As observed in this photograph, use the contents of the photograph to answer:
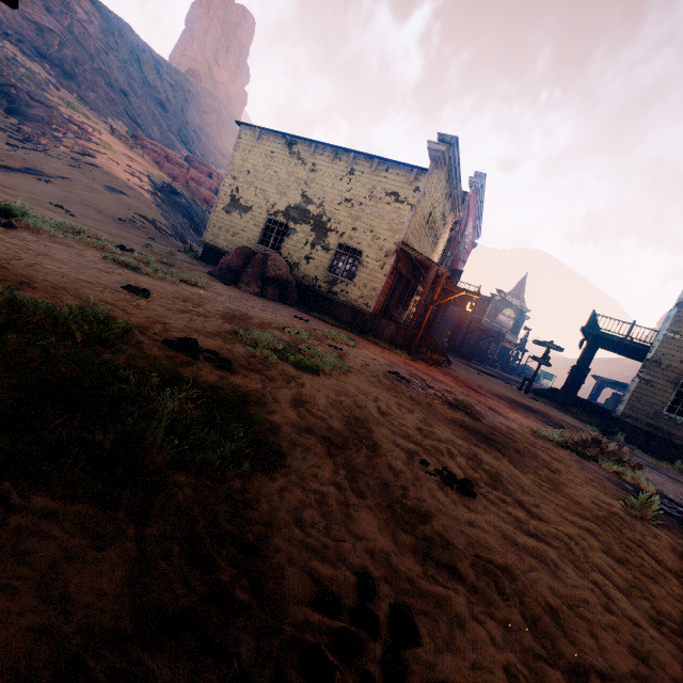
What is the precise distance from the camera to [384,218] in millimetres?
14469

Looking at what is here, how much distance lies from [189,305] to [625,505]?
306 inches

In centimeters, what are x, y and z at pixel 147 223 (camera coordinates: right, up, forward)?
(-1176, 716, 2073)

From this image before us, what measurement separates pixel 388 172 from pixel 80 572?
15712 millimetres

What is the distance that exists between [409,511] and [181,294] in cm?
667

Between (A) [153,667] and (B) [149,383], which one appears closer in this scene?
(A) [153,667]

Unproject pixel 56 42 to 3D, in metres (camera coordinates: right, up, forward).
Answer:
(-29.62, 31.06, 35.44)

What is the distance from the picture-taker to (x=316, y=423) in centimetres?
328

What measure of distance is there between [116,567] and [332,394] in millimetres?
3261

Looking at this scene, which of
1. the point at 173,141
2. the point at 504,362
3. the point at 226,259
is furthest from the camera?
the point at 173,141

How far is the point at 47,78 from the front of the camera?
3034 centimetres

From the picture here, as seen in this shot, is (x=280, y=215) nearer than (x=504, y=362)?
Yes

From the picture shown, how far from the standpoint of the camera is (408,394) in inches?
261

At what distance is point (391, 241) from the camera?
1438 cm

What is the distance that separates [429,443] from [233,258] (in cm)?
1122

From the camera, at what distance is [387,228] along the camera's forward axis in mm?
14422

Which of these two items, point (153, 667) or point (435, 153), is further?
point (435, 153)

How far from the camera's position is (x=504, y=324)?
147 ft

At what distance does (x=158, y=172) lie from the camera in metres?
31.0

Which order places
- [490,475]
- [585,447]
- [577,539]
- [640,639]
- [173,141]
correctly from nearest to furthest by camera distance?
1. [640,639]
2. [577,539]
3. [490,475]
4. [585,447]
5. [173,141]

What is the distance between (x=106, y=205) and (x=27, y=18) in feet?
114

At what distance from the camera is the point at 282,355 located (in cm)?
560

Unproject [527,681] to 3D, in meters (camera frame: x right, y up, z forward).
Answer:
(0.83, -1.51, 1.52)
